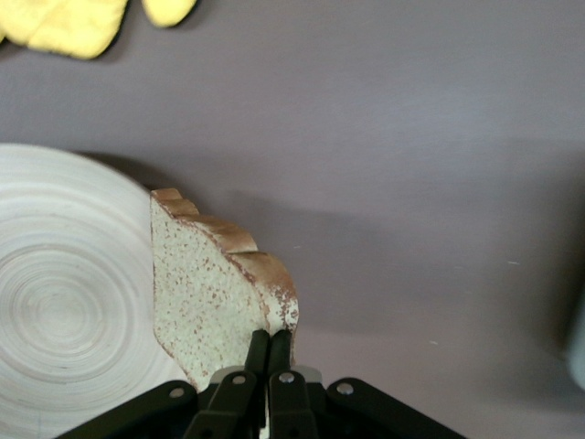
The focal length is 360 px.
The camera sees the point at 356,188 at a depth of 314 millimeters.
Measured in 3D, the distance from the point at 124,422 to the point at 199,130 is 242 millimeters.
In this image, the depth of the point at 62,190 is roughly 267 millimeters.
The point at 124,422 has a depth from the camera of 95 millimeters.
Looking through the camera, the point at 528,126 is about 311 millimeters away.
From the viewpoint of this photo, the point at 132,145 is 296 millimeters away.
